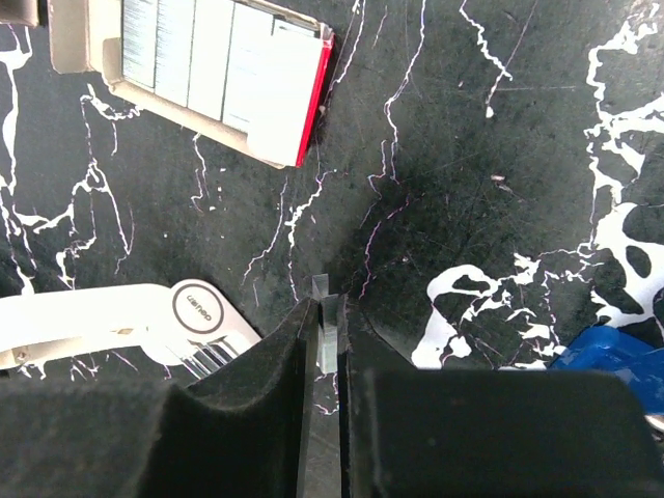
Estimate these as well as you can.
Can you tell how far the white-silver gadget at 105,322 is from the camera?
approx. 0.149 m
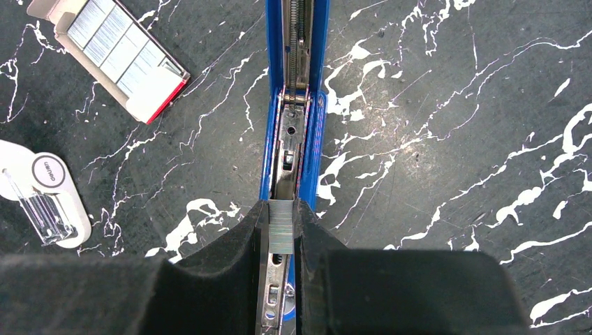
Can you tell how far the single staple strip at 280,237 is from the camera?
approx. 0.158 m
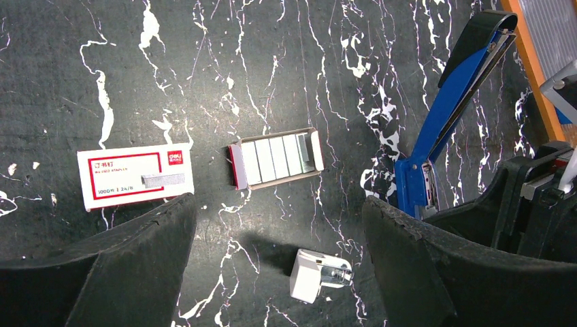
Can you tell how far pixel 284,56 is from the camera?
approx. 0.258 m
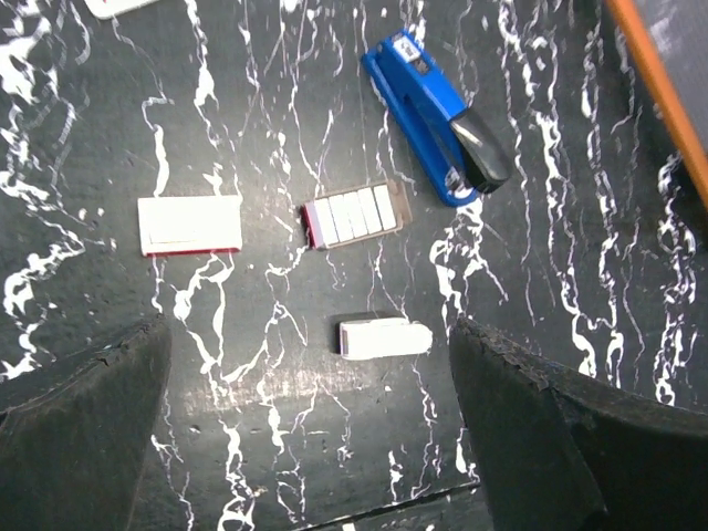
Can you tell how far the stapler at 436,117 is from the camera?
approx. 0.376 m
